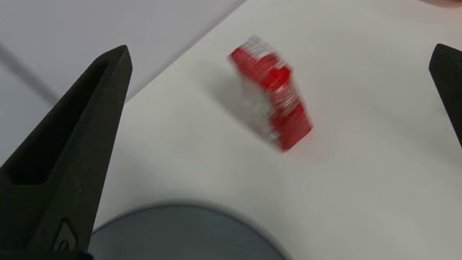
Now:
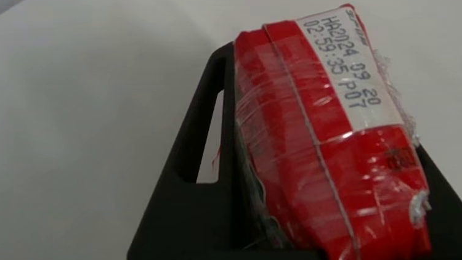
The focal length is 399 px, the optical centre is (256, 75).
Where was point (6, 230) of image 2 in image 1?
[153, 181]
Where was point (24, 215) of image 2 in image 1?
[160, 173]
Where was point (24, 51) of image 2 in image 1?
[146, 106]
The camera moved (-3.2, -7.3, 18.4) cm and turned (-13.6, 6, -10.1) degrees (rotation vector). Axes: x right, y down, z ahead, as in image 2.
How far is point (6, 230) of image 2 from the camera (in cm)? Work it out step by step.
Same point in image 1: (153, 181)
Lens distortion: small
Without the rotation = (153, 181) rotated by (13.6, -6, 10.1) degrees = (102, 63)
Disparity in y = 63 - 230 = -167 px
Pixels from centre = 63 - 75 = -12 px
Depth = (focal length × move down - pixels from centre × move ahead) / disparity = (399 × (-7.3) - (-12) × 18.4) / (-167) = (-2912.7 - (-220.8)) / (-167) = -2691.9 / (-167) = 16.1 cm
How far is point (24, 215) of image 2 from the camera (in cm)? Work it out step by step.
Same point in image 1: (160, 173)
Lens distortion: small
Without the rotation = (160, 173) rotated by (13.6, -6, 10.1) degrees = (110, 56)
Disparity in y = 56 - 215 = -159 px
Pixels from centre = 56 - 75 = -19 px
Depth = (focal length × move down - pixels from centre × move ahead) / disparity = (399 × (-7.3) - (-19) × 18.4) / (-159) = (-2912.7 - (-349.6)) / (-159) = -2563.1 / (-159) = 16.1 cm
